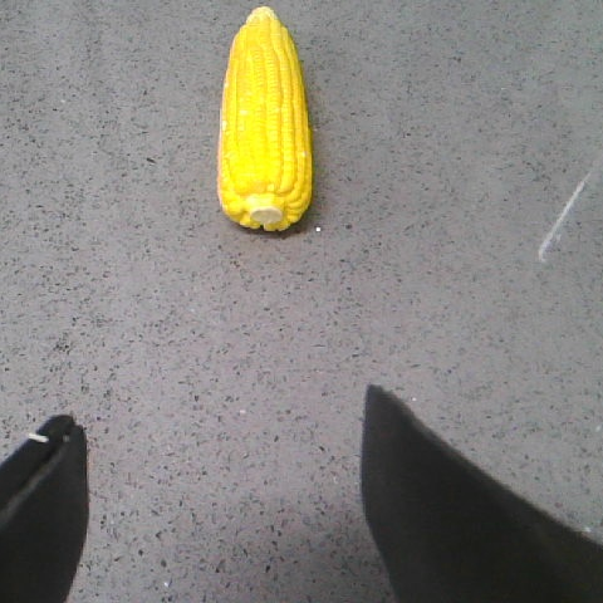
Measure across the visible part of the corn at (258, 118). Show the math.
Physical size: about 4.8 cm
Edge pixels: (221, 118), (307, 118)
Apparent size = 307 - 221 = 86 px
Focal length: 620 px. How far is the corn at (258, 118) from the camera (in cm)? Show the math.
Distance = focal length * physical size / apparent size = 620 * 4.8 / 86 = 34.6 cm
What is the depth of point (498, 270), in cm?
33.1
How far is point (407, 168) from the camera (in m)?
0.373
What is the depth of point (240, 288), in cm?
32.5
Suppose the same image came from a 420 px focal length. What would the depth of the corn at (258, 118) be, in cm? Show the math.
Distance = focal length * physical size / apparent size = 420 * 4.8 / 86 = 23.4 cm
